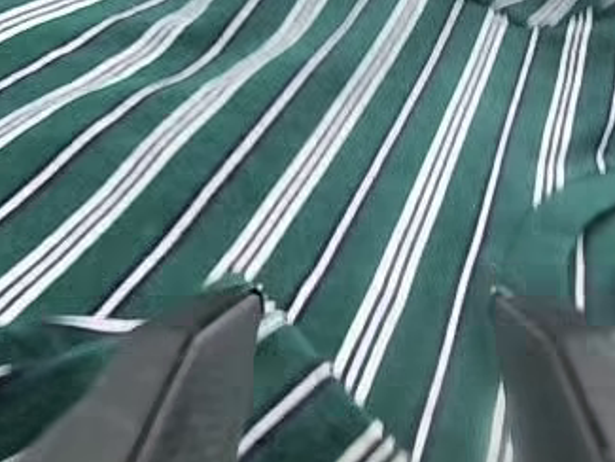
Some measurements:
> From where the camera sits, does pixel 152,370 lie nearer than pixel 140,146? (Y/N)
Y
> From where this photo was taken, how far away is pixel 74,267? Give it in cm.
15.3 centimeters
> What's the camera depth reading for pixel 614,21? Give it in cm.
25.6 centimeters
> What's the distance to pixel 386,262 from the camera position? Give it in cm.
17.0 centimeters
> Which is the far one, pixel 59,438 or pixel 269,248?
pixel 269,248
